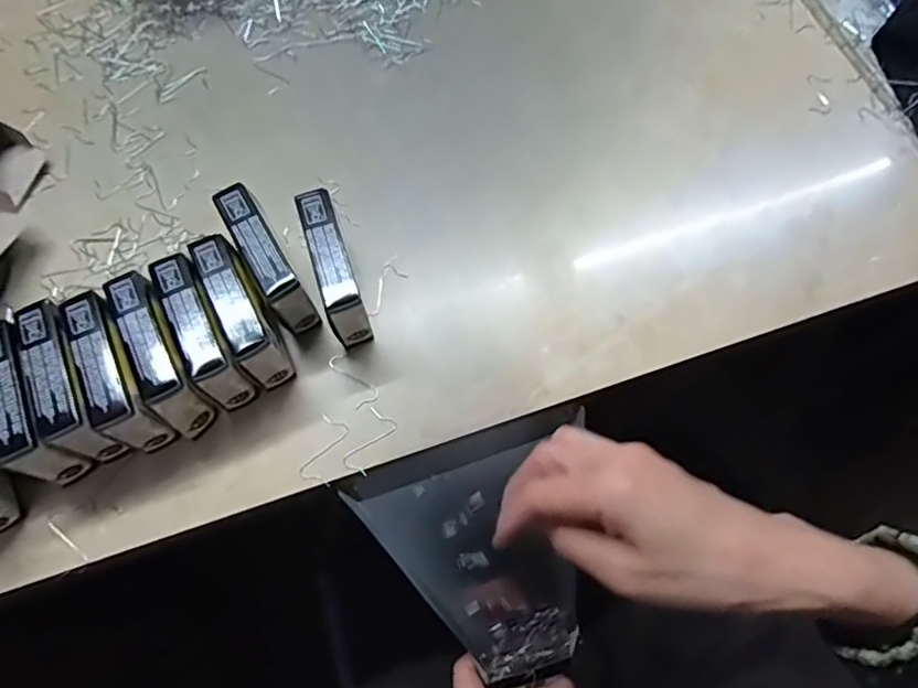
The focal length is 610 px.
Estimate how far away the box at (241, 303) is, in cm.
33.8
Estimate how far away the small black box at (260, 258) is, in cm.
35.0
